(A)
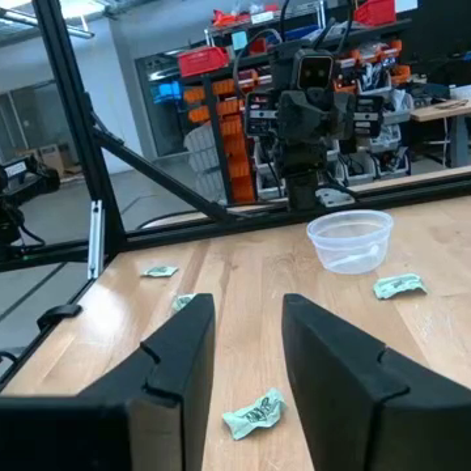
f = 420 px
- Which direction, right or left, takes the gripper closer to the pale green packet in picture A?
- right
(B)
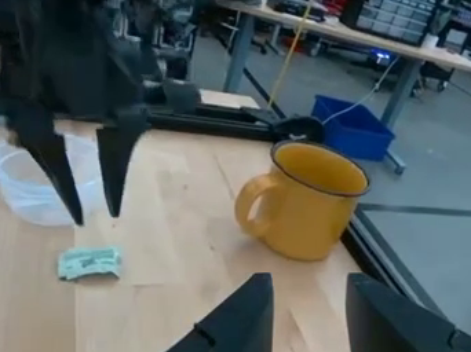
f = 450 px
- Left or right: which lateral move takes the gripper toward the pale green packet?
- left
